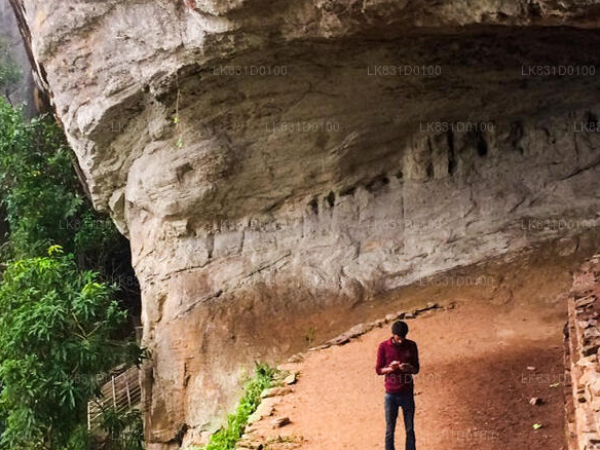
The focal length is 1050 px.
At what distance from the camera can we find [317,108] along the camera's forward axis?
1369 cm

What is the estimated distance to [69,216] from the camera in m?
17.3

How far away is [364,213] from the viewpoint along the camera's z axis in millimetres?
14173

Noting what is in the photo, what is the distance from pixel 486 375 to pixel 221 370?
188 inches

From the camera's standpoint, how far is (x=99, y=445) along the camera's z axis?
13.6 m

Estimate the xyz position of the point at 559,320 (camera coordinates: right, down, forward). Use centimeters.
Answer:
(274, 101, 1121)

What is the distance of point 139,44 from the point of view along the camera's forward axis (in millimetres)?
13306

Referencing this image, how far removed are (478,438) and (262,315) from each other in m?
5.98

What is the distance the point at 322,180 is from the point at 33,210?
5.38m

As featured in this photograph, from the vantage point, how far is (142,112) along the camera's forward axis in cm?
1433

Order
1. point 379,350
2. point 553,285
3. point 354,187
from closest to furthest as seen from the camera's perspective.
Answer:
1. point 379,350
2. point 553,285
3. point 354,187

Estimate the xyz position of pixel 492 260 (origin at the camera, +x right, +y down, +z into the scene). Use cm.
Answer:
(235, 44, 1297)

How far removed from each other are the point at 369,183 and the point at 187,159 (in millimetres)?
2484

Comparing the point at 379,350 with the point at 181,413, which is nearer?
the point at 379,350

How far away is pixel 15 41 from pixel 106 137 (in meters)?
13.6

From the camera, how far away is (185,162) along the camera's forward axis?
562 inches

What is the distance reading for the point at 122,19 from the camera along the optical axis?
524 inches

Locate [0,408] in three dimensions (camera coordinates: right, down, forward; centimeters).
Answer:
(-375, 229, 1285)

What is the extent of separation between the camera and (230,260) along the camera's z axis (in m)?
14.5

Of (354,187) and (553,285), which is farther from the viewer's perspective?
(354,187)

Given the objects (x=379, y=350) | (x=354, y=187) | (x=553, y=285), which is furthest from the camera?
(x=354, y=187)

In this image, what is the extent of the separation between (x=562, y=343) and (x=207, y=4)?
5209mm

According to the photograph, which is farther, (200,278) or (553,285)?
(200,278)
